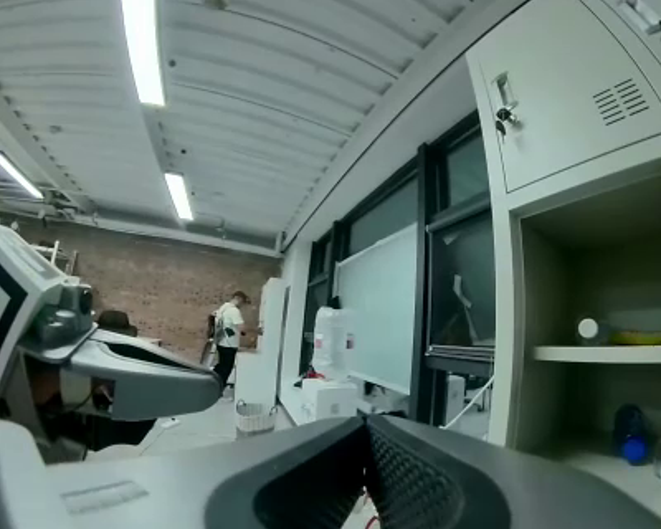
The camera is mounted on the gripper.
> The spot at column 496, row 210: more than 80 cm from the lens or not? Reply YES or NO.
NO.
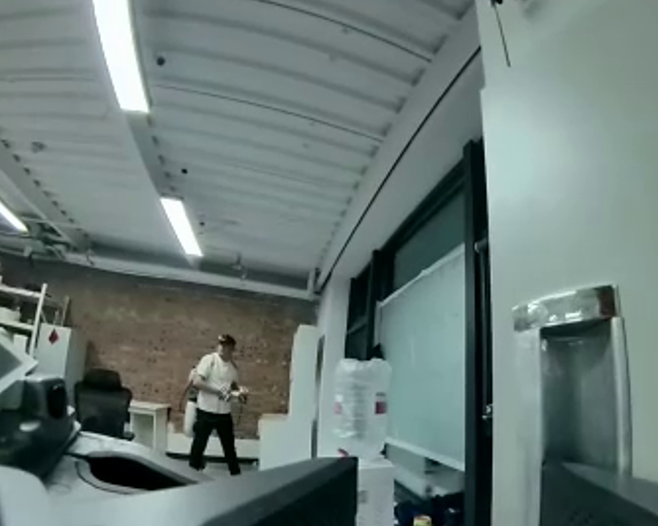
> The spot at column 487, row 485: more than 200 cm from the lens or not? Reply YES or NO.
NO.
